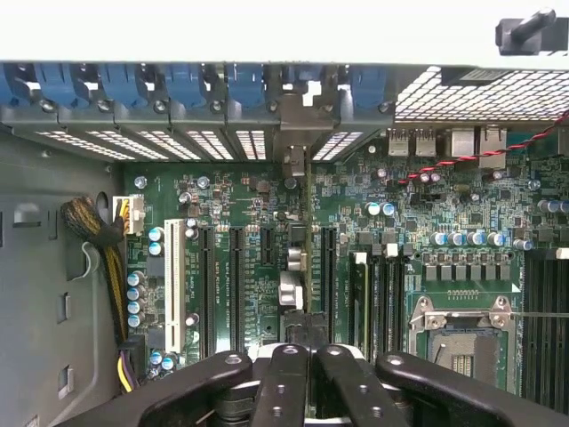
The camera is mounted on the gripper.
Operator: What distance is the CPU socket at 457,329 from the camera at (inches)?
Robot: 9.5
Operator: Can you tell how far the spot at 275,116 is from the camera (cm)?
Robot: 12.8
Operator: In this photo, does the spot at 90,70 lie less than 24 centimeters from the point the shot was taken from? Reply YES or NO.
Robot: YES
